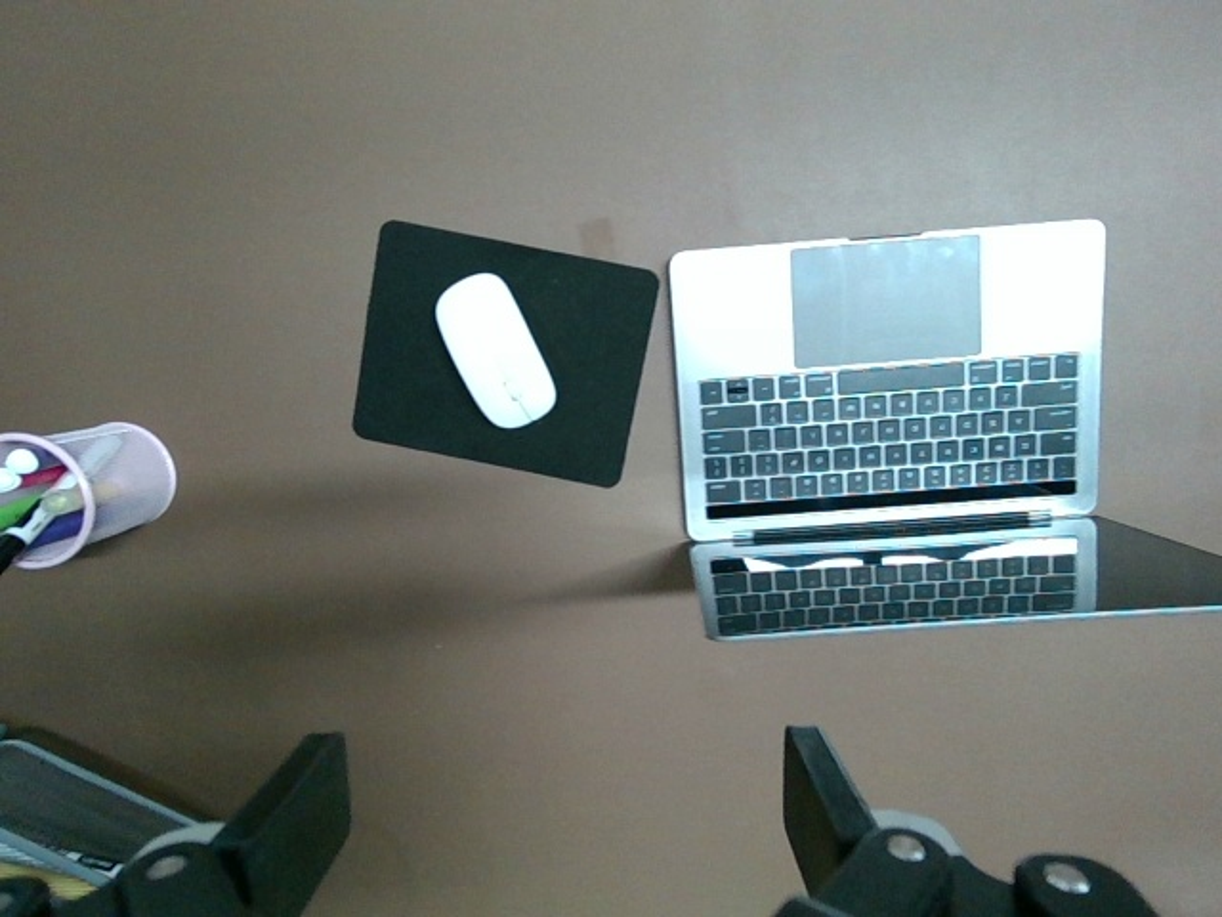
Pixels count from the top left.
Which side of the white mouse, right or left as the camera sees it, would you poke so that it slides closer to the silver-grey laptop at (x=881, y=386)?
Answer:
Left.
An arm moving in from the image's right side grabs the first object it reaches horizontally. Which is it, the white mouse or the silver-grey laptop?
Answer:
The silver-grey laptop.
